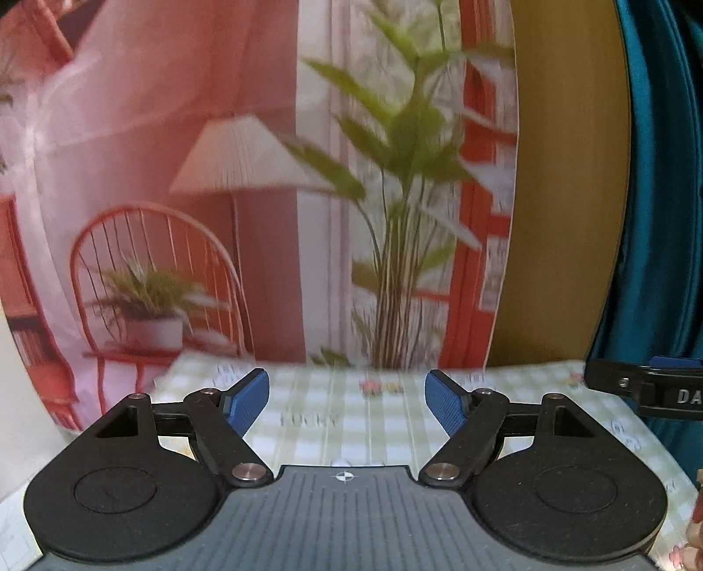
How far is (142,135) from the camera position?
417 mm

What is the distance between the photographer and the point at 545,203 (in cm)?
48.2

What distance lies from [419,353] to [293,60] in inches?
22.57

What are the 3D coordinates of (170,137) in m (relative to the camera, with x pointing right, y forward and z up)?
(-0.281, 0.431, 0.255)

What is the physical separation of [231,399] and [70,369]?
76.4 centimetres

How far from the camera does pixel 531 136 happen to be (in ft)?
1.458

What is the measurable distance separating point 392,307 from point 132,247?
1.571ft

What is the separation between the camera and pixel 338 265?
555mm

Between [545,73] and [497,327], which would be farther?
[497,327]

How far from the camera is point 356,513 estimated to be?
5.0 centimetres

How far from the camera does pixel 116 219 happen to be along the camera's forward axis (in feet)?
1.524

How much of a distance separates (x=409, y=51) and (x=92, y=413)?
100.8 centimetres

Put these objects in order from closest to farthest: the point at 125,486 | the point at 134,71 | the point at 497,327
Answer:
the point at 125,486 → the point at 134,71 → the point at 497,327

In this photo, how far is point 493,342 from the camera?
60.7 cm

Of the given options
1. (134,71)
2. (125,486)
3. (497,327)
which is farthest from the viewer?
(497,327)

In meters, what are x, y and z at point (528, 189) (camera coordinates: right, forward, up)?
(0.306, 0.480, 0.183)

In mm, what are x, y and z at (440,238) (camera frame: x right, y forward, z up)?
(160, 548, 101)

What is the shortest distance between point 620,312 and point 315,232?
612mm

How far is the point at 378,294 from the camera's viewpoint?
0.584 metres

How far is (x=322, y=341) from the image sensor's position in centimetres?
61.5

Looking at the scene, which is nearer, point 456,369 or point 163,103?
point 163,103

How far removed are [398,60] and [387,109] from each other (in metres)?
0.092

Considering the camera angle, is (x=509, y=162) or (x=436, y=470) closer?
(x=436, y=470)
